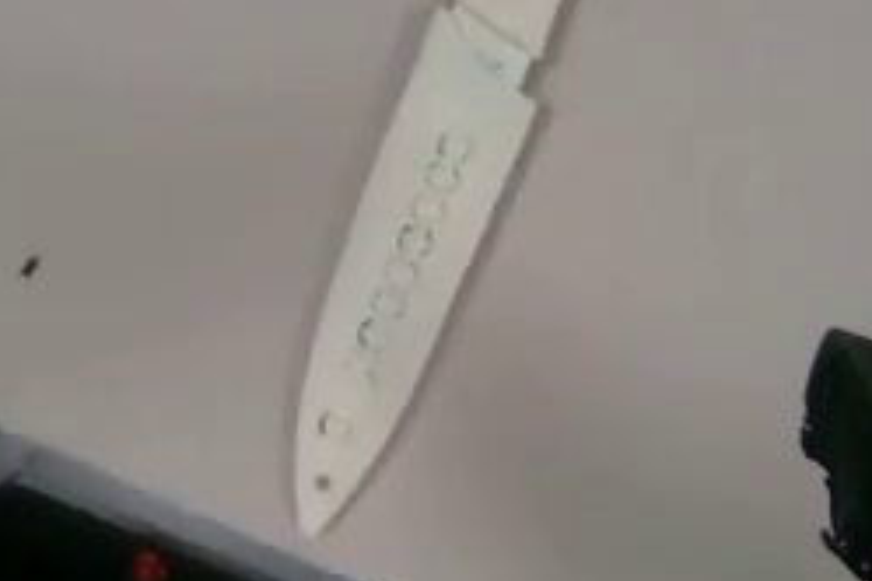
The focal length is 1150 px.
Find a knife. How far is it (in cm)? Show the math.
Pixel: (460, 124)
Endpoints: (396, 115), (513, 162)
Size in pixels = √((513 − 396)² + (162 − 115)²) = 126 px
Actual size ≈ 2.6 cm
Distance from the camera = focal length × actual size ÷ size in pixels = 1150 × 2.6 ÷ 126 = 23.7 cm
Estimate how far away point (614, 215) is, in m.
0.237
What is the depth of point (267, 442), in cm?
25.0
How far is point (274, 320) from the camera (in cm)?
24.9
